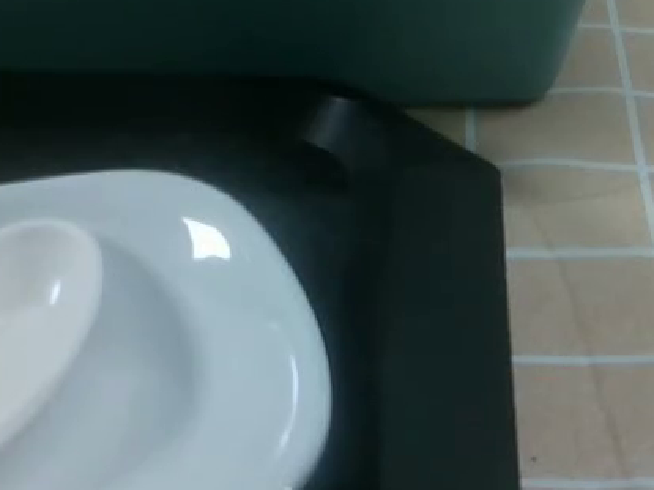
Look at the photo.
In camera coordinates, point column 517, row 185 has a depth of 0.398 metres.
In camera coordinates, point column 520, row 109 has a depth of 0.428 metres.
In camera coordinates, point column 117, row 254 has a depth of 0.326 metres.
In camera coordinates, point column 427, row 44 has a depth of 0.406 metres.
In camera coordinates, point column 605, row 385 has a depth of 0.334 metres.
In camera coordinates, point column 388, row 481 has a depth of 0.271 metres.
